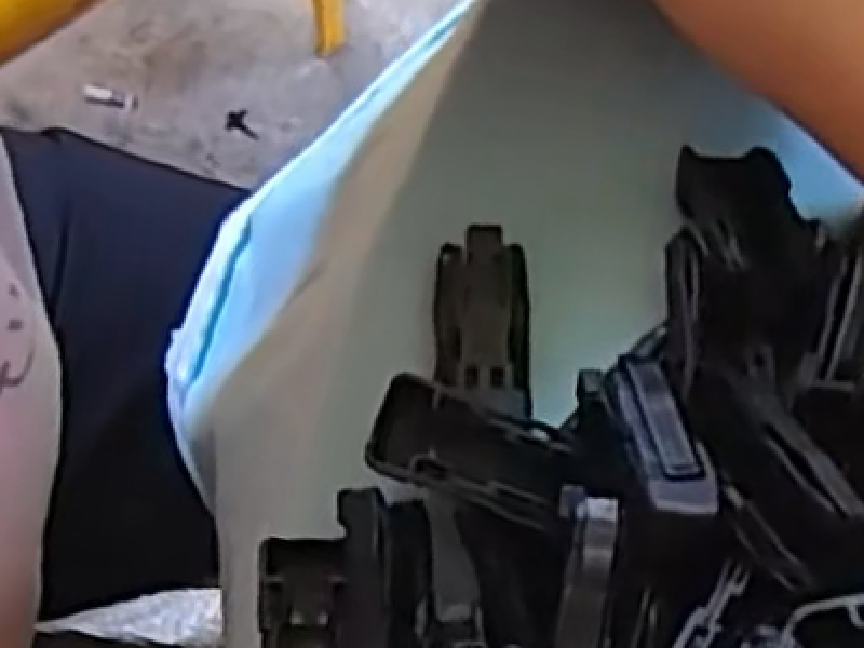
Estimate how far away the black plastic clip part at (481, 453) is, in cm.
27.8
